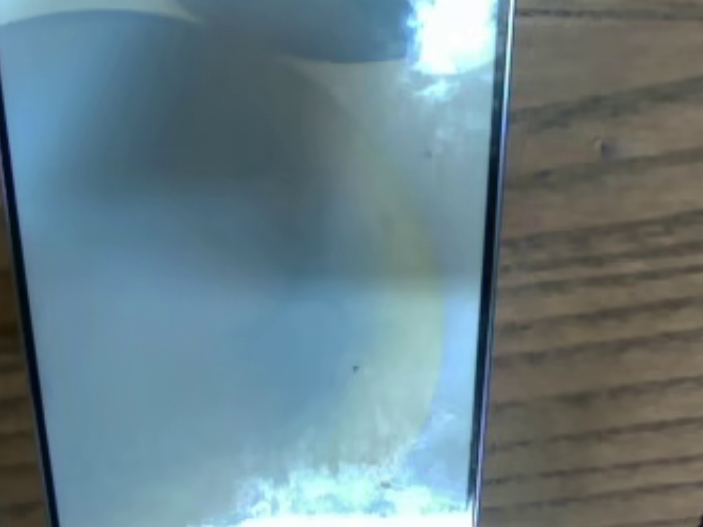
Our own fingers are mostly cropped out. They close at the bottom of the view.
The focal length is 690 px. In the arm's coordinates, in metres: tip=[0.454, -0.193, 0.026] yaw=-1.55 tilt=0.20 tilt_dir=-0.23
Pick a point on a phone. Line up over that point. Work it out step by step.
Phone: pixel (248, 41)
Where the gripper would land: (319, 437)
Error right in the image ≈ -0.011 m
Error up in the image ≈ 0.063 m
Image right, in the arm's axes = (cos(yaw), sin(yaw)) = (cos(-1.55), sin(-1.55)) = (0.021, -1.000)
Image up, in the arm's axes = (-sin(yaw), cos(yaw)) = (1.000, 0.021)
Move = error right × image right + error up × image up = -0.011 × (0.021, -1.000) + 0.063 × (1.000, 0.021) = (0.063, 0.012) m
Goal = tip + move = (0.454, -0.193) + (0.063, 0.012) = (0.517, -0.181) m
Distance to move = √(0.063² + 0.012²) = 0.064 m
Lined up to begin with (within 0.02 m)? 0.064 ≥ 0.02, so no
